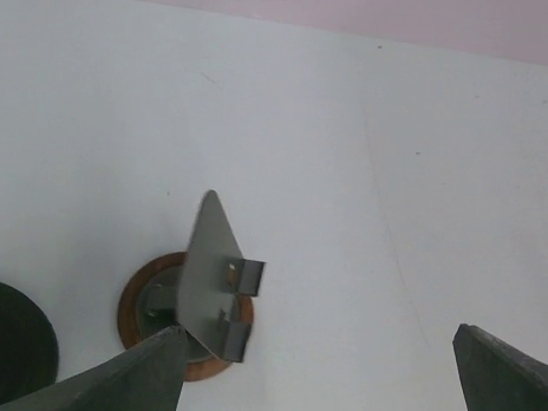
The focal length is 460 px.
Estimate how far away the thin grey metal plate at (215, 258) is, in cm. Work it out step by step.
Real size ≈ 7.6 cm
Edge pixels: (201, 343), (219, 198)
Size in pixels = sqrt((219 - 201)^2 + (343 - 198)^2) = 146 px
Depth = focal length * real size / size in pixels = 460 * 7.6 / 146 = 23.9 cm
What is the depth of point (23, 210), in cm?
31.7
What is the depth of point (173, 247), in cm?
34.4
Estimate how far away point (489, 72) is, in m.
0.529
